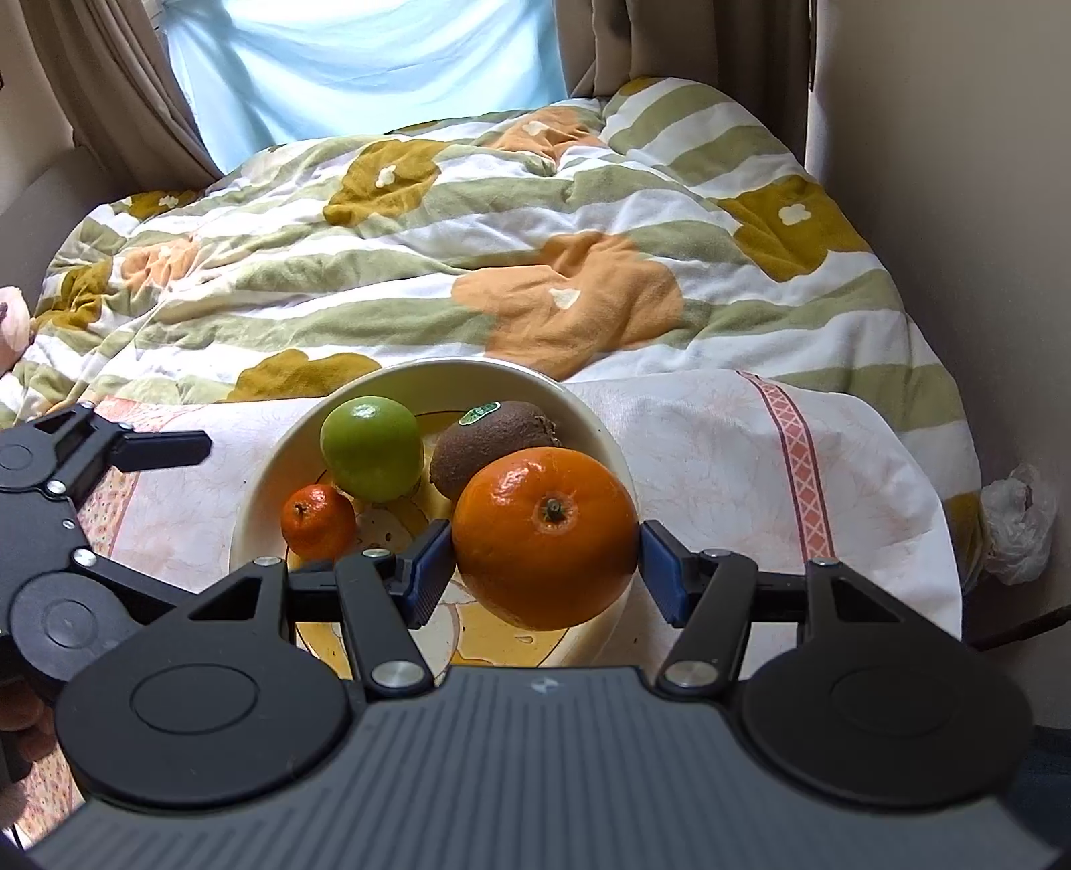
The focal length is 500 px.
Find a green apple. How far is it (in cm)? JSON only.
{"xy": [369, 439], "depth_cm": 22.7}
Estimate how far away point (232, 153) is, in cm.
124.7
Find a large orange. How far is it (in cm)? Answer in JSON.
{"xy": [544, 524], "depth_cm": 12.2}
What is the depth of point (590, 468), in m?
0.134
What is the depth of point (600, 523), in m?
0.123
